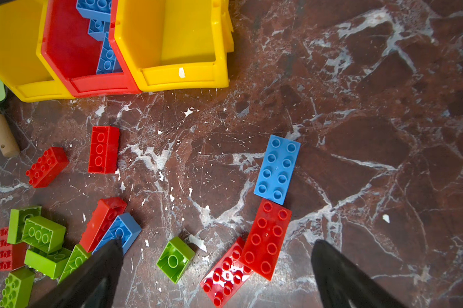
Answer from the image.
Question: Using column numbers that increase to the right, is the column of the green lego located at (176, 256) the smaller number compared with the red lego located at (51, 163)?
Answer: No.

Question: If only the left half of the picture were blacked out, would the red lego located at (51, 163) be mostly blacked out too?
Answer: Yes.

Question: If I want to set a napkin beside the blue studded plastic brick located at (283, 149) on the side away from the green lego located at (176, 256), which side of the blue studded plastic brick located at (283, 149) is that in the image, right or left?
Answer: Right.

